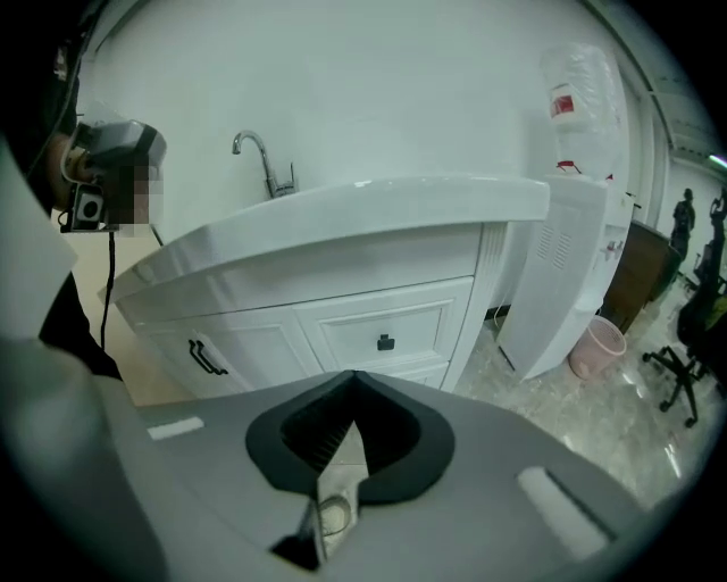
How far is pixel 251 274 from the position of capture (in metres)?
0.220

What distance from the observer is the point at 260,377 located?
1.196 feet

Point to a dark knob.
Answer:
(385, 342)

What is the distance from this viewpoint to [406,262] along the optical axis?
231mm

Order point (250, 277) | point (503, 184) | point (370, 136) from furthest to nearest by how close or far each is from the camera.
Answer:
point (370, 136) → point (250, 277) → point (503, 184)

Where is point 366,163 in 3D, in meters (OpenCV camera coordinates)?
(0.023, -0.440, 0.527)

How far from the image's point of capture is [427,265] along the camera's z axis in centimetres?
23.4

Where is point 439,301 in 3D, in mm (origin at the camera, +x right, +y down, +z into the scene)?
(130, 22, 267)

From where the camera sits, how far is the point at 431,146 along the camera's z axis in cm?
48.9

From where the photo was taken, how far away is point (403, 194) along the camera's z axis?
15.7 cm

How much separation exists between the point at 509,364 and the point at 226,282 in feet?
3.800

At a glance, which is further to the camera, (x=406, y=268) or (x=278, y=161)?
(x=278, y=161)

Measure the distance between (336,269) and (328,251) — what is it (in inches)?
1.08

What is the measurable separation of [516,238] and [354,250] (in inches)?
36.10

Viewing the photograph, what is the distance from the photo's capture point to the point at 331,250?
0.215 meters

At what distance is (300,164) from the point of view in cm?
51.9

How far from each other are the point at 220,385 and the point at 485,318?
135.7 centimetres

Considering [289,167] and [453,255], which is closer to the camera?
[453,255]
